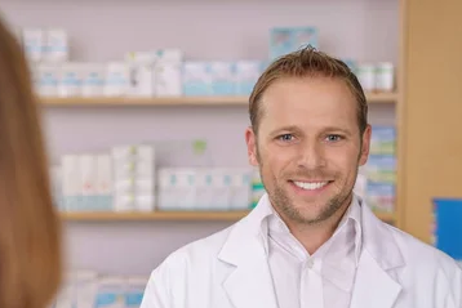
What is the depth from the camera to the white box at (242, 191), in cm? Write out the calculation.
Edges: (241, 168), (240, 209)
True span parallel to the image plane: about 18.7 cm
Span in the image = sqrt((241 - 240)^2 + (209 - 168)^2) = 41 px
Focal length: about 890 px
Depth = focal length * true span / span in the image = 890 * 18.7 / 41 = 405.9 cm
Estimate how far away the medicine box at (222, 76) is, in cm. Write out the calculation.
Edges: (223, 61), (223, 95)
True span parallel to the image plane: about 15.7 cm
Span in the image = 95 - 61 = 34 px
Depth = focal length * true span / span in the image = 890 * 15.7 / 34 = 411.0 cm
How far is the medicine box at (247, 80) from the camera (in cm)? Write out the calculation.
Edges: (248, 60), (248, 95)
True span parallel to the image plane: about 16.1 cm
Span in the image = 95 - 60 = 35 px
Depth = focal length * true span / span in the image = 890 * 16.1 / 35 = 409.4 cm
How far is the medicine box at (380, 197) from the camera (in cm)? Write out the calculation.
Edges: (382, 181), (382, 213)
True span parallel to the image plane: about 14.5 cm
Span in the image = 213 - 181 = 32 px
Depth = focal length * true span / span in the image = 890 * 14.5 / 32 = 403.3 cm
